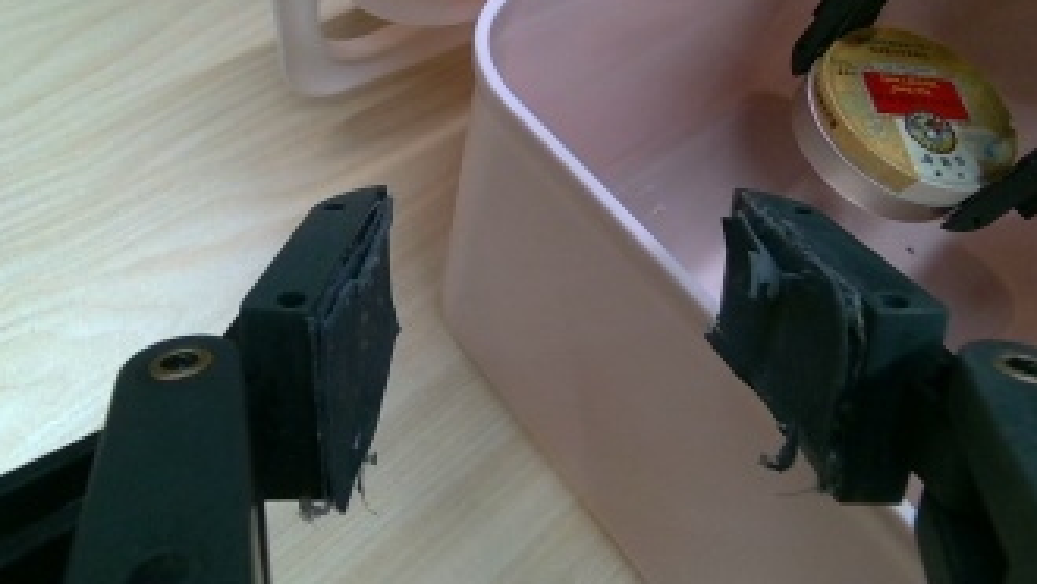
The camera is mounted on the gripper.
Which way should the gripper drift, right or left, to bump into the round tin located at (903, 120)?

right

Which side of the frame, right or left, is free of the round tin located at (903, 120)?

left

